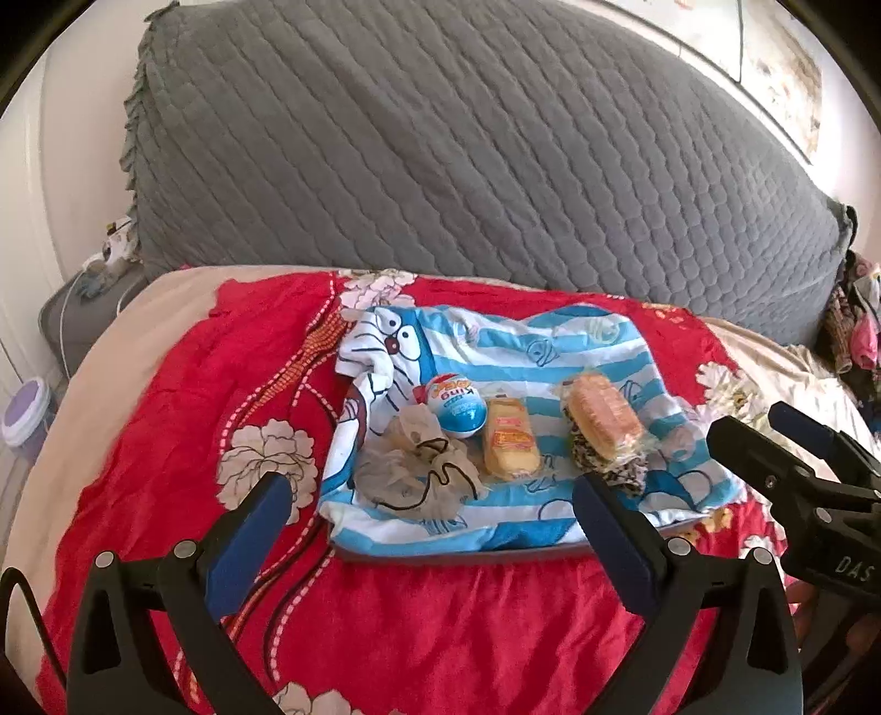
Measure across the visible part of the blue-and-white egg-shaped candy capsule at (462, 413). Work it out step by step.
Physical size ≈ 5.5 cm
Edge pixels: (439, 376), (475, 433)
Apparent size = √((475 − 439)² + (433 − 376)²) = 67 px
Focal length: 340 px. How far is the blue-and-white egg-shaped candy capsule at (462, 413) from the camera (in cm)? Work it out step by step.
Distance from the camera = focal length × physical size ÷ apparent size = 340 × 5.5 ÷ 67 = 27.9 cm
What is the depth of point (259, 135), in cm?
37.8
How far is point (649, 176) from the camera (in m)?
0.44
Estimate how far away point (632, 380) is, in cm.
32.2
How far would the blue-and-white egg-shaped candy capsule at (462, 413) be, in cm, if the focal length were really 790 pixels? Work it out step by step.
Distance from the camera = focal length × physical size ÷ apparent size = 790 × 5.5 ÷ 67 = 64.9 cm
